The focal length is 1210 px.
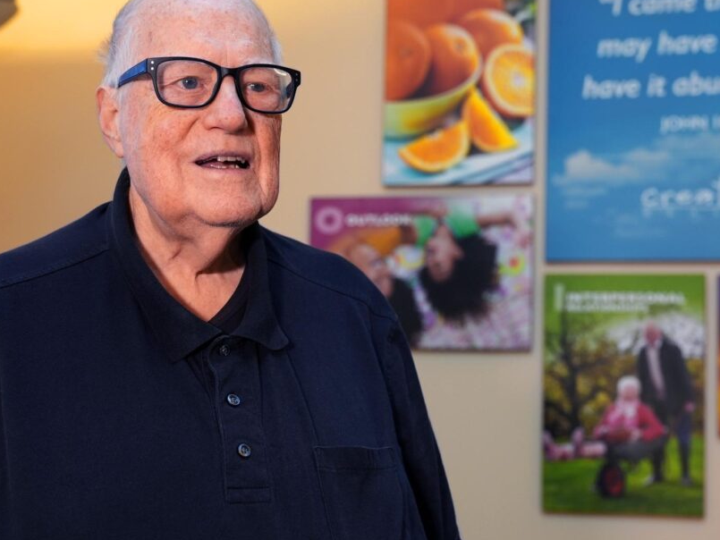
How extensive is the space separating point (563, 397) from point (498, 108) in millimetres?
542

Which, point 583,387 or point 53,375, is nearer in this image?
point 53,375

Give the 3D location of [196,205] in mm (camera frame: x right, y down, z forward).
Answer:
(-132, -52, 981)

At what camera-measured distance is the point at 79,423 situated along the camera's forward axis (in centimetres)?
94

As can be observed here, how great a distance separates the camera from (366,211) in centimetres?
230

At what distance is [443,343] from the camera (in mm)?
2237

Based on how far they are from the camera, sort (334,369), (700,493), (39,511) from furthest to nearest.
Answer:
(700,493)
(334,369)
(39,511)

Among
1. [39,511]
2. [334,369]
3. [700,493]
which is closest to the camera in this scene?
[39,511]

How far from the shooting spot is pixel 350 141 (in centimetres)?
234

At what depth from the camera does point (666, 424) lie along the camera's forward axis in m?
2.10

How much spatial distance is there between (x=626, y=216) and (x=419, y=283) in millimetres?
406

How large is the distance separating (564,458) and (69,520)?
54.1 inches

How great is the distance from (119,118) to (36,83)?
5.31 feet

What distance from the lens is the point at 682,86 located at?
2136 mm

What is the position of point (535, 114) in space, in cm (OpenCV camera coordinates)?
(32, -28, 220)

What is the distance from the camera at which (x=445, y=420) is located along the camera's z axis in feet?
7.31

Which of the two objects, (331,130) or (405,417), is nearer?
(405,417)

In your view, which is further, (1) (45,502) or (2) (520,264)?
(2) (520,264)

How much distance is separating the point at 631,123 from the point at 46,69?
1233 millimetres

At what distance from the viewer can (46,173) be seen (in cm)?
255

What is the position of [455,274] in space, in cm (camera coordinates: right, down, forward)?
(18, 1, 225)

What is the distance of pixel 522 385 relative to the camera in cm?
218

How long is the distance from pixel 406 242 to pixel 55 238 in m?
1.29
